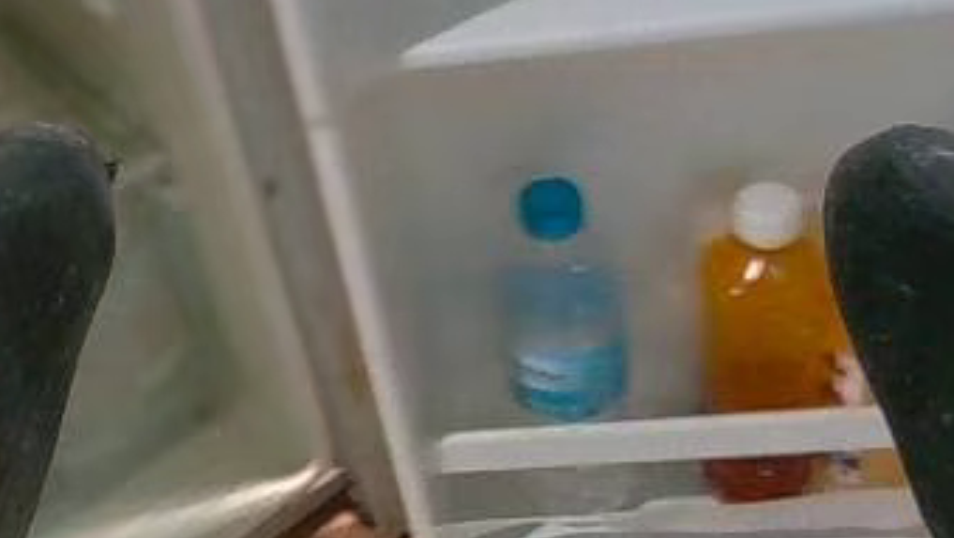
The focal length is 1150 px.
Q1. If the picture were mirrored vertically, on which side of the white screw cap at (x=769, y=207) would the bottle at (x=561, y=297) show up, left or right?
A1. Left

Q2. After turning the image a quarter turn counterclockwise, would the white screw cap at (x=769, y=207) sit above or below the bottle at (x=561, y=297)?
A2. Above

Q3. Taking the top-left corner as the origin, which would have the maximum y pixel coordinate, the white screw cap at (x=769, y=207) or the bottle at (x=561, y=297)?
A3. The bottle

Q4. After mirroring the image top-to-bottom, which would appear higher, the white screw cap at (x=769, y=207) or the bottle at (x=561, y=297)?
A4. The bottle

